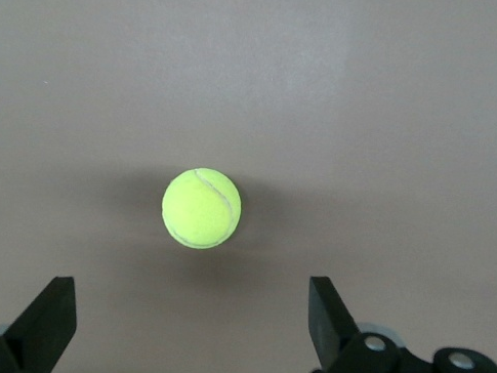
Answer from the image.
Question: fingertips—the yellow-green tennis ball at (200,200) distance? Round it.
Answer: 6 inches

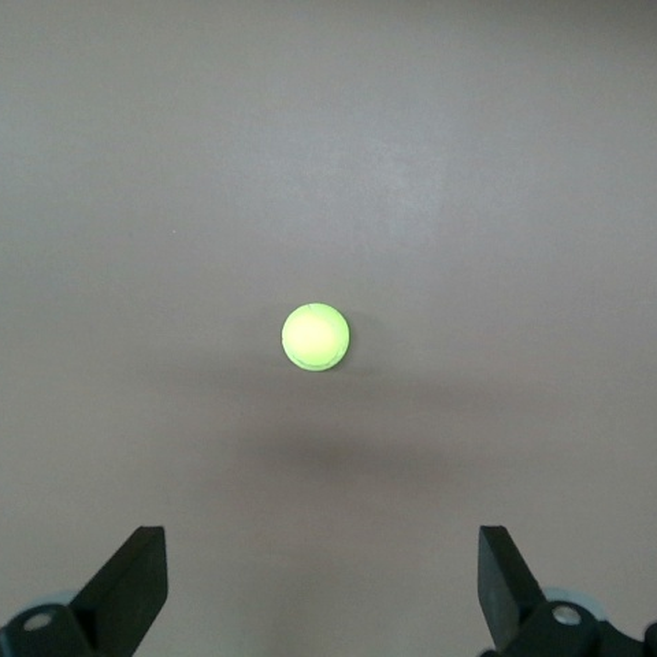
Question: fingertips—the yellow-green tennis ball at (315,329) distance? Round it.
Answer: 14 inches

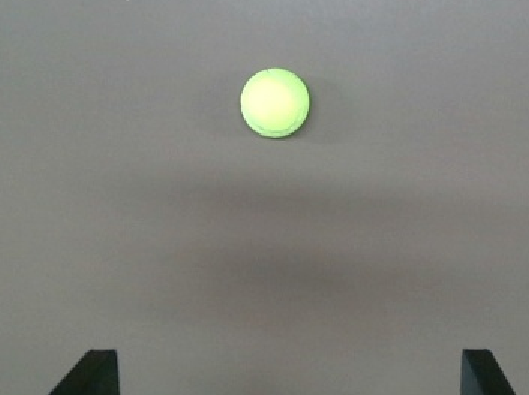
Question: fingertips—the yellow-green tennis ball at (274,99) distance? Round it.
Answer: 16 inches

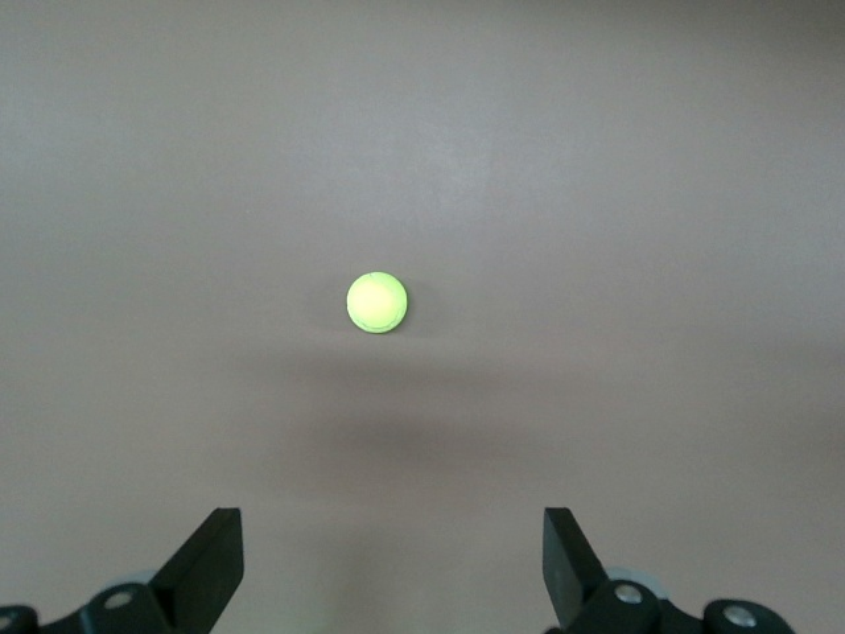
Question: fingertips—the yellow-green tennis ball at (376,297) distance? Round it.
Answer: 16 inches

